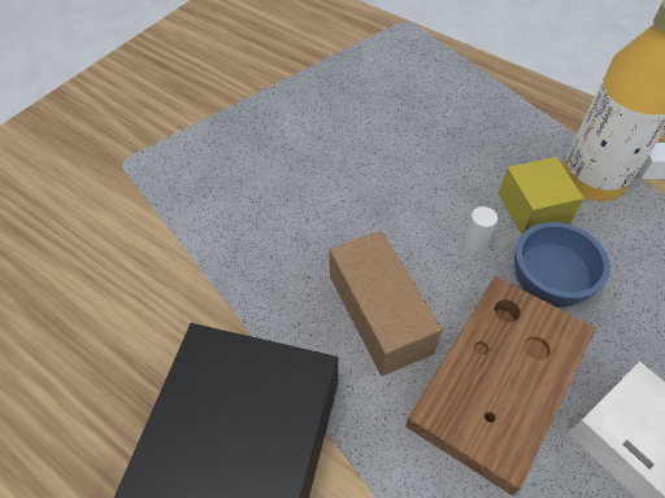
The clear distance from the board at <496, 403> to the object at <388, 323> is 9 mm.
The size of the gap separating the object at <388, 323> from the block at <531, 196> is 114 mm.
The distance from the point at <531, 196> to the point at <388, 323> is 160 mm.
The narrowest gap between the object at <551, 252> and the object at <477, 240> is 19 mm.
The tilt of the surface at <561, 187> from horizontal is 0 degrees.
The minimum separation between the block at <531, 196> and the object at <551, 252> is 7 mm.
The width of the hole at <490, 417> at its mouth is 7 mm.
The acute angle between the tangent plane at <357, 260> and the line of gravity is 90 degrees.
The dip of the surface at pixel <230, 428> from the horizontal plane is 0 degrees.
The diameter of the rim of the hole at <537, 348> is 17 mm.
